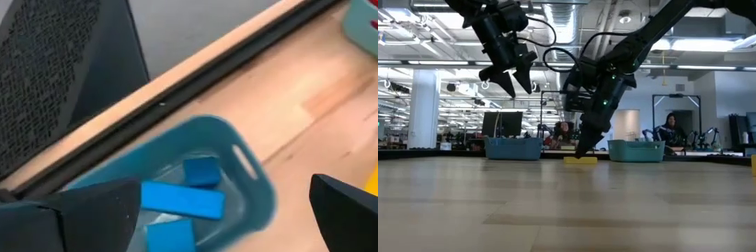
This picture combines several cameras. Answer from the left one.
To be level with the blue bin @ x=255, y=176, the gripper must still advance 13.4 cm.
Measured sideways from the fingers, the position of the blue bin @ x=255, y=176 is 3.9 cm right.
